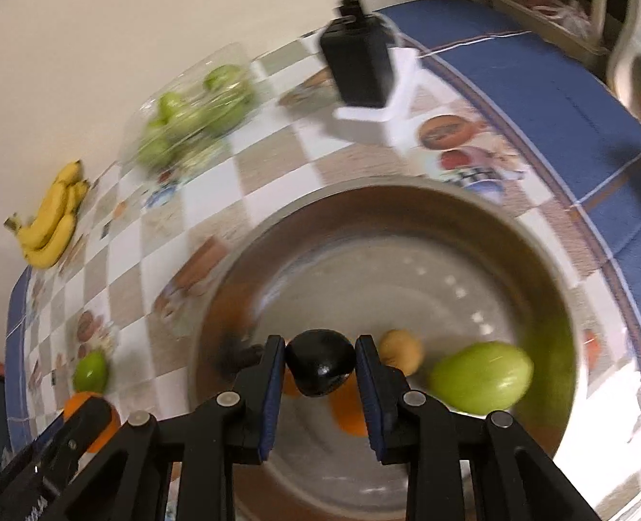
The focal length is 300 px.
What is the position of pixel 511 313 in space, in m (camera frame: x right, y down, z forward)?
(0.112, 0.030, 0.144)

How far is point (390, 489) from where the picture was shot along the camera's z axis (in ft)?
0.428

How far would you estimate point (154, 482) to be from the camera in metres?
0.048

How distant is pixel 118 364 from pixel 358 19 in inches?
13.82

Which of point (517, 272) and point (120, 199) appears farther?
point (120, 199)

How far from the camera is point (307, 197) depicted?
18.2 cm

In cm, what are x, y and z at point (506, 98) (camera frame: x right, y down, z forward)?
(16.9, -14.8, 19.9)

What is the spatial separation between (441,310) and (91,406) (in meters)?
0.208

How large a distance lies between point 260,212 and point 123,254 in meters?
0.181

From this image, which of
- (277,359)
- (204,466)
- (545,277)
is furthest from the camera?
(545,277)

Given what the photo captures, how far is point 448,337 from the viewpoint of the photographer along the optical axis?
0.155 meters

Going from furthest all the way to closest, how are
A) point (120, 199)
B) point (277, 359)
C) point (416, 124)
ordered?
point (120, 199) > point (416, 124) > point (277, 359)

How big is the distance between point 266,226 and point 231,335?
0.076 metres

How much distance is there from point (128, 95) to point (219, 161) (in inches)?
9.42

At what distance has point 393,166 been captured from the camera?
21.0 centimetres

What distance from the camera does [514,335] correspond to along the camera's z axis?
140 mm

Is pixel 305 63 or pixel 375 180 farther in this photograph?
pixel 305 63

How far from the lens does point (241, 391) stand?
8.1 cm

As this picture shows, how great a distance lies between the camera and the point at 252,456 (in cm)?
6.1

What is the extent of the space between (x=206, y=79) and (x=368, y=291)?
324 mm

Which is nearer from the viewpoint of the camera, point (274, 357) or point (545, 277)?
point (274, 357)

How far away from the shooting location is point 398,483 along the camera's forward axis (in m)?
0.131

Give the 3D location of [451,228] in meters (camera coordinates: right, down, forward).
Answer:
(0.079, -0.020, 0.164)
